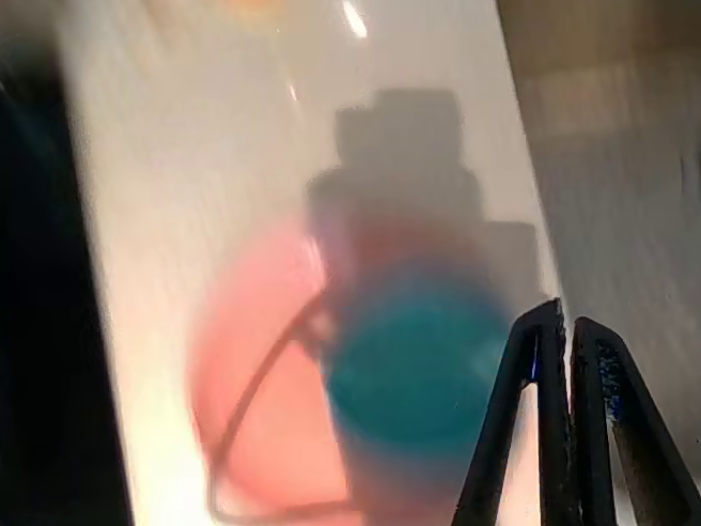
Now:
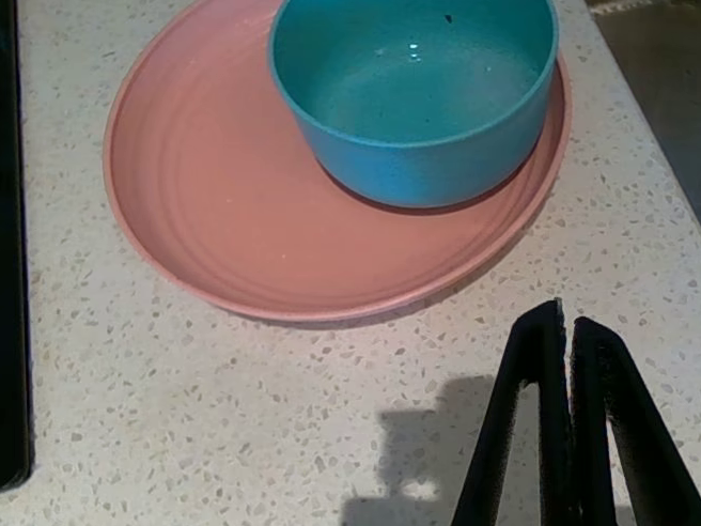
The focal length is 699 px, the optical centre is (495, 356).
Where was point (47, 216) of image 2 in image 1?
[138, 398]
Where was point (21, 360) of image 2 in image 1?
[130, 520]
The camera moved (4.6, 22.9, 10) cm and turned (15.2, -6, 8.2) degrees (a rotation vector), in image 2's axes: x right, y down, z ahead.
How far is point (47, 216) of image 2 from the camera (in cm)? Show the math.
Match in image 1: (138, 398)
Lens distortion: small
Corrected for the turn = (138, 398) rotated by (-15.2, 6, -8.2) degrees = (230, 632)
Disparity in y = 632 − 216 = 416 px
Pixels from centre = 632 − 356 = 276 px
Depth = (focal length × move down − pixels from centre × move ahead) / disparity = (699 × 22.9 − 276 × 10) / 416 = (16007.1 − 2760) / 416 = 13247.1 / 416 = 31.8 cm
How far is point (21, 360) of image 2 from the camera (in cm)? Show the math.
Match in image 1: (130, 520)
Lens distortion: small
Corrected for the turn = (130, 520) rotated by (-15.2, 6, -8.2) degrees = (226, 771)
Disparity in y = 771 − 360 = 411 px
Pixels from centre = 771 − 356 = 415 px
Depth = (focal length × move down − pixels from centre × move ahead) / disparity = (699 × 22.9 − 415 × 10) / 411 = (16007.1 − 4150) / 411 = 11857.1 / 411 = 28.8 cm
